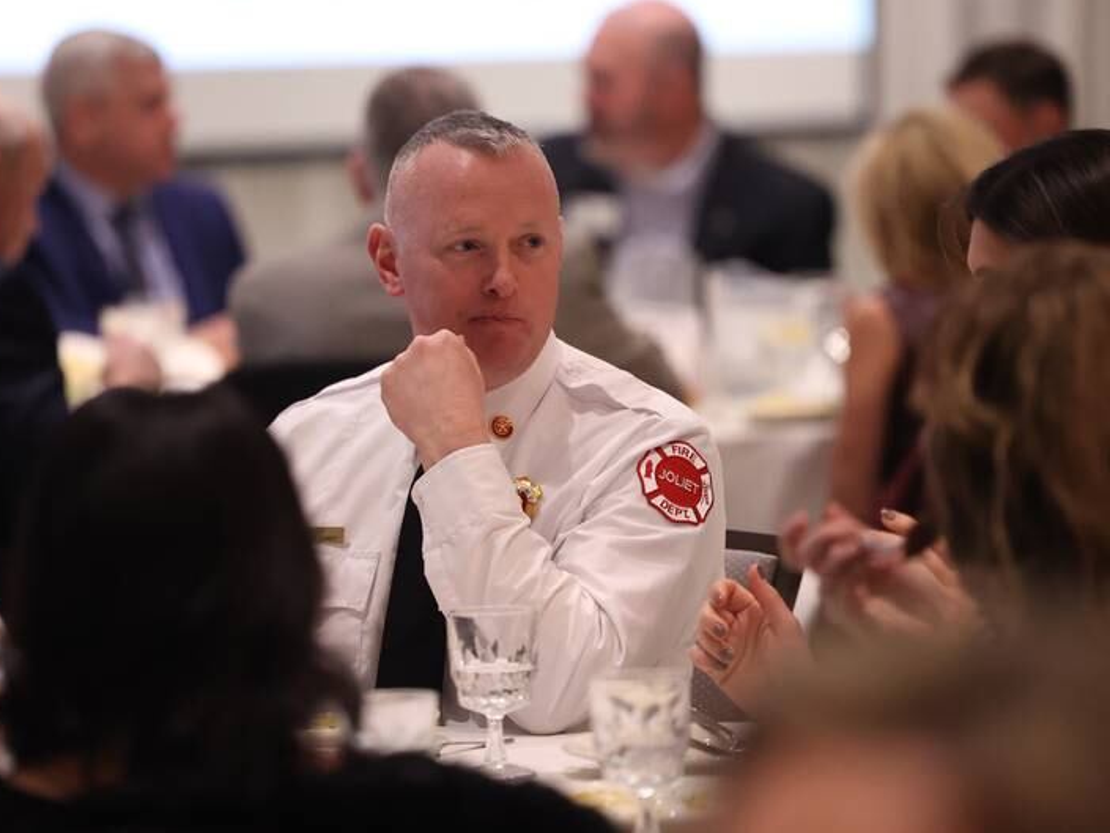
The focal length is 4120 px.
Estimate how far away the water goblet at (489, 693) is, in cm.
440.6
